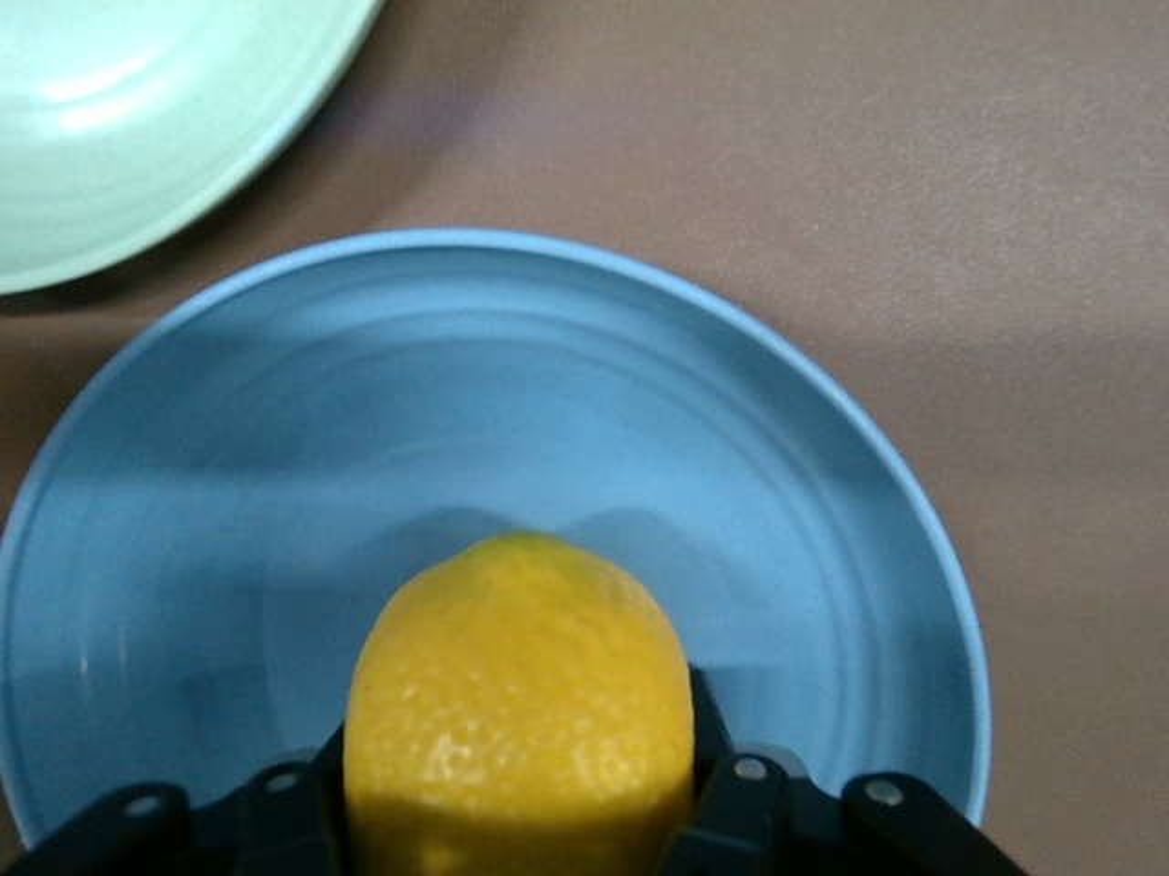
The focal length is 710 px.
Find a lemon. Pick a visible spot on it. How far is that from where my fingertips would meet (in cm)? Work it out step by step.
Where the fingertips would meet: pixel (542, 698), depth ≈ 16.4 cm
Lemon: pixel (521, 716), depth ≈ 10.2 cm
Forward = object depth − fingertip depth = 10.2 − 16.4 = -6.2 cm
Right of the fingertips ≈ 0.1 cm
Down from the fingertips ≈ -2.0 cm
Distance = √(forward² + right² + down²) = √((-6.2)² + 0.1² + (-2.0)²) = 6.5 cm
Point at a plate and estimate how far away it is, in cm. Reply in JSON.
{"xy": [362, 406], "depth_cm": 14.7}
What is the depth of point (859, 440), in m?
0.138
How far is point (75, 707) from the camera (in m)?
0.152
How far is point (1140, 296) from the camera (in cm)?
13.4
